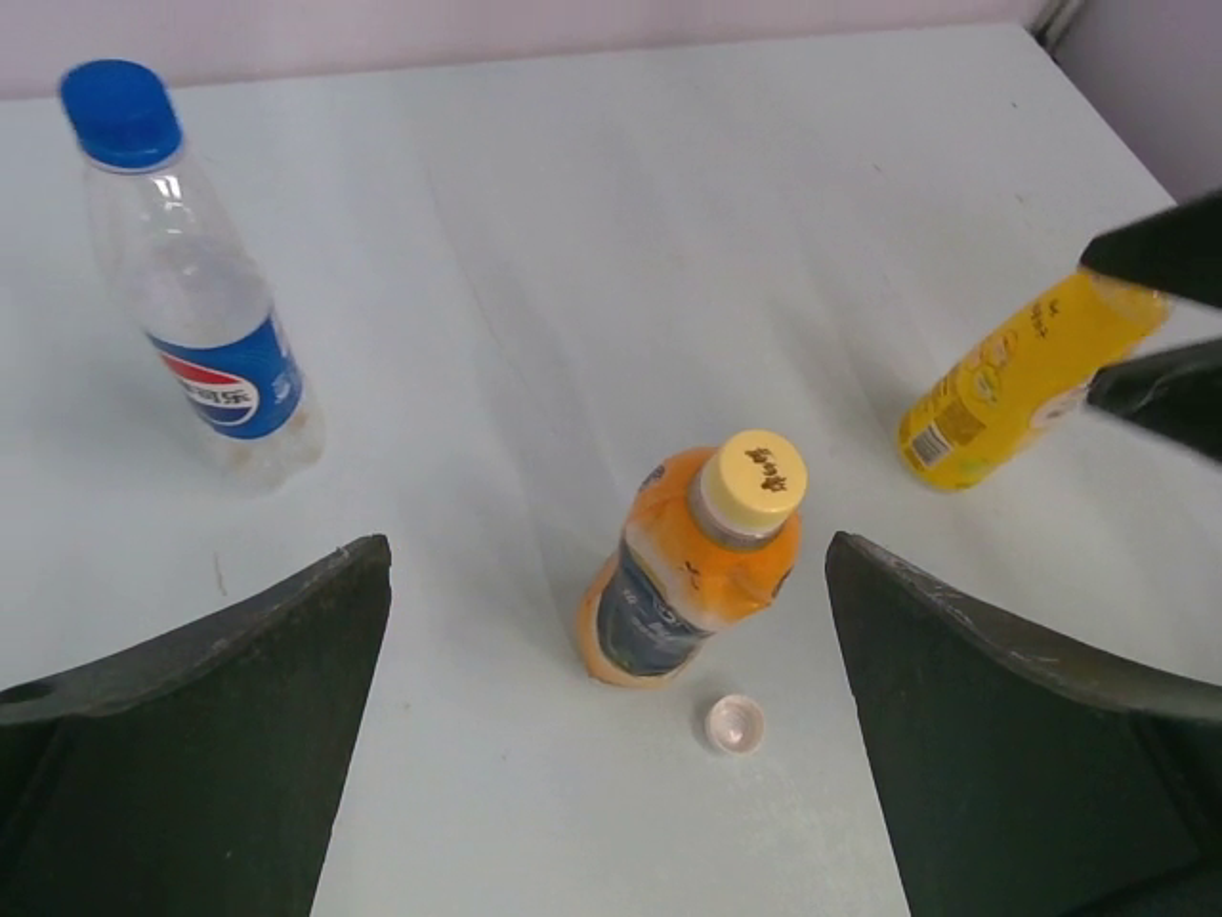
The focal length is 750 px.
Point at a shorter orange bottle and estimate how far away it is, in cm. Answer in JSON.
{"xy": [711, 539], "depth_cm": 24.5}
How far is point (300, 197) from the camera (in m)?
0.521
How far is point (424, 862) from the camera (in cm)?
35.3
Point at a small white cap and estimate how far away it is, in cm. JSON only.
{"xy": [736, 717], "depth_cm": 40.6}
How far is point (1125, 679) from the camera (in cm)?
7.9
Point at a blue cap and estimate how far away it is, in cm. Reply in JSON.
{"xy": [117, 104], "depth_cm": 23.0}
